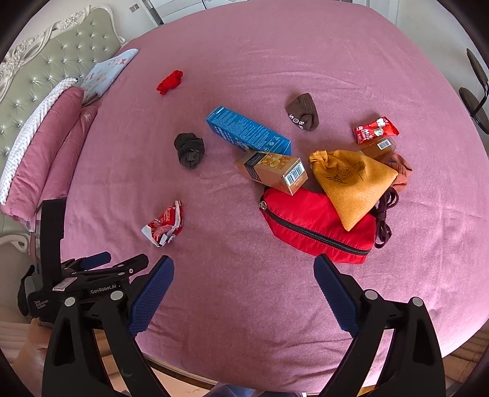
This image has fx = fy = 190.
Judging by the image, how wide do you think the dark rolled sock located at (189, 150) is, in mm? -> 55
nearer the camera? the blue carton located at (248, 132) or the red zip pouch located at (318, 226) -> red zip pouch
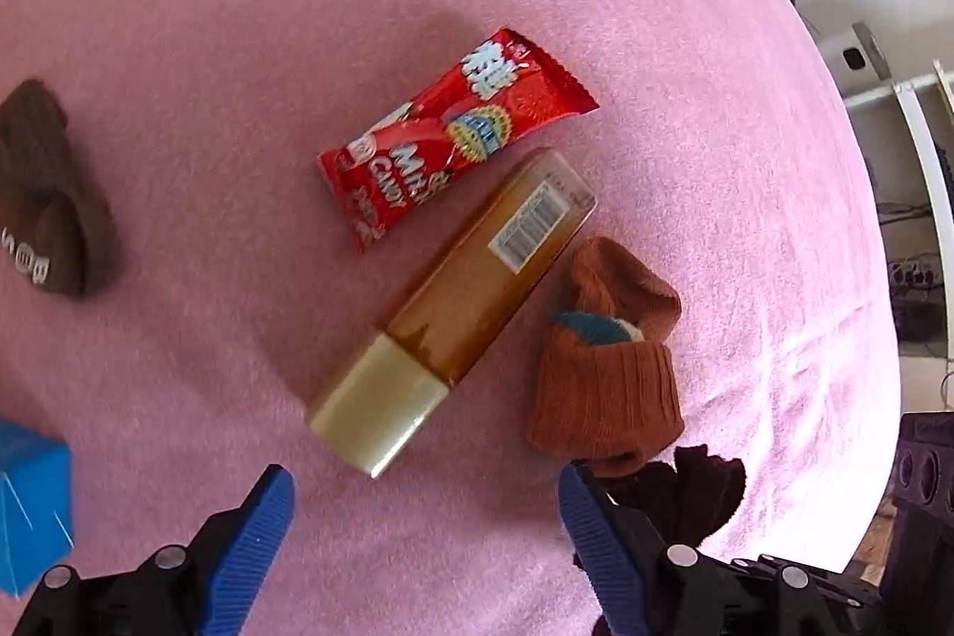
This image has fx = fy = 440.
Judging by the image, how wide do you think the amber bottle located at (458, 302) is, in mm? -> 27
